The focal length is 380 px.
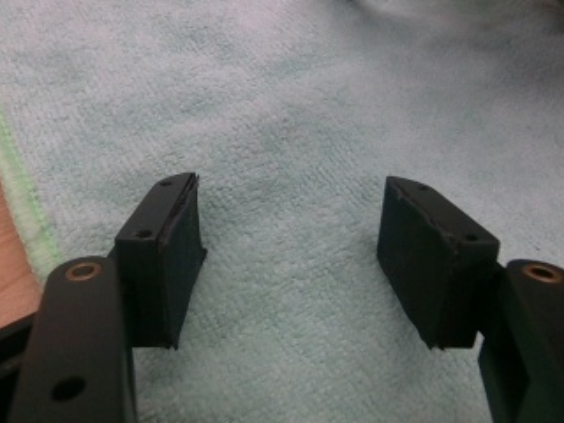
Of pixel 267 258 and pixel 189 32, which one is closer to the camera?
pixel 267 258

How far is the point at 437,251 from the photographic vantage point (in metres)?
0.074

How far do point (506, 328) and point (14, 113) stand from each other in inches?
5.22

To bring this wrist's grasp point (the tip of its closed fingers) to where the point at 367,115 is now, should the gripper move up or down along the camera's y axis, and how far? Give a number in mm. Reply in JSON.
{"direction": "up", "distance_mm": 34}

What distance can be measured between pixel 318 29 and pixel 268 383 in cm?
12.9

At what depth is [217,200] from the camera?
10.0 centimetres

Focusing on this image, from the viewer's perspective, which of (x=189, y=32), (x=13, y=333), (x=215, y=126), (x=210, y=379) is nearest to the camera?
(x=13, y=333)

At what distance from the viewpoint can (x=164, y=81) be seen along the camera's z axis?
0.122 meters

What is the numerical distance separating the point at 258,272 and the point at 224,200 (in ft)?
0.071

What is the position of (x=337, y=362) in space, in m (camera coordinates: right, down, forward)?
(0.014, 0.037, 0.096)

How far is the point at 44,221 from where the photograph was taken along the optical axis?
3.74 inches

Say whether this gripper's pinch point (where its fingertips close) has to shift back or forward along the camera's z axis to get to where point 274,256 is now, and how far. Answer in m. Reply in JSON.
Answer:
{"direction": "back", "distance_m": 0.017}

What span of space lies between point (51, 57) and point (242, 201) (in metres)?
0.085

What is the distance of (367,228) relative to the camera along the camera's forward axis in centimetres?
10.2

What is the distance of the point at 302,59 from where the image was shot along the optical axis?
139mm

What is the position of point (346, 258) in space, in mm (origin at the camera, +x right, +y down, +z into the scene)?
(16, 12, 97)

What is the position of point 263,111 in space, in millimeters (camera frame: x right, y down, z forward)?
(-6, -31, 119)

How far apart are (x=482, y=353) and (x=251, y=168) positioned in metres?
0.069

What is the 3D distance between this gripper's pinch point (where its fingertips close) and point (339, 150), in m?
0.024

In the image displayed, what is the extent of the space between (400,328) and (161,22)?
0.432ft

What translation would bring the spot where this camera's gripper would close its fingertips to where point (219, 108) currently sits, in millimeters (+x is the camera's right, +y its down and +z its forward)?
(-25, -34, 6)

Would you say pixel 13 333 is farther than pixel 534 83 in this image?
No

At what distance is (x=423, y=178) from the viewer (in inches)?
4.55

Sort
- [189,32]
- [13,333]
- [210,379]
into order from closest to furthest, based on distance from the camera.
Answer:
[13,333] < [210,379] < [189,32]

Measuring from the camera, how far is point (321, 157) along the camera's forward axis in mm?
113

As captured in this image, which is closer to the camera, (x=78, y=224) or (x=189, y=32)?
(x=78, y=224)

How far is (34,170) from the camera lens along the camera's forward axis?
99mm
